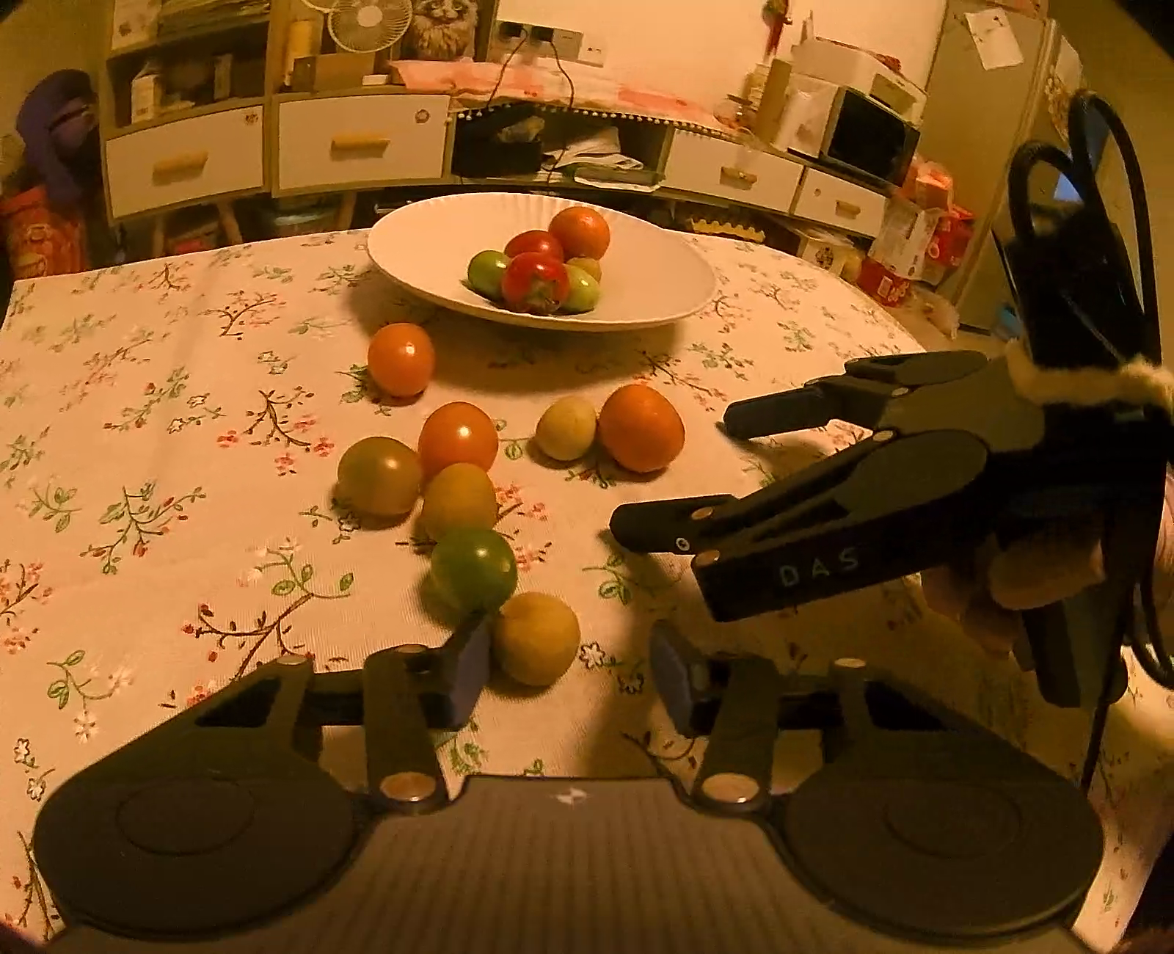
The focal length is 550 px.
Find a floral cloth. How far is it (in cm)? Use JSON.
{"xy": [181, 405], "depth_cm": 20.8}
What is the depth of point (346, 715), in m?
0.09
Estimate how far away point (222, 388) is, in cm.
22.1
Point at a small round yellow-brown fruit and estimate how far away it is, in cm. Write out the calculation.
Location: (536, 630)
Edge pixels: (527, 684), (545, 594)
Size in pixels = √((545 − 527)² + (684 − 594)²) = 92 px
Physical size ≈ 2.6 cm
Distance from the camera = focal length × physical size / size in pixels = 550 × 2.6 / 92 = 15.5 cm
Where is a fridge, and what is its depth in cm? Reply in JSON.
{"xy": [960, 120], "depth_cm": 126.9}
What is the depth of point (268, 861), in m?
0.04
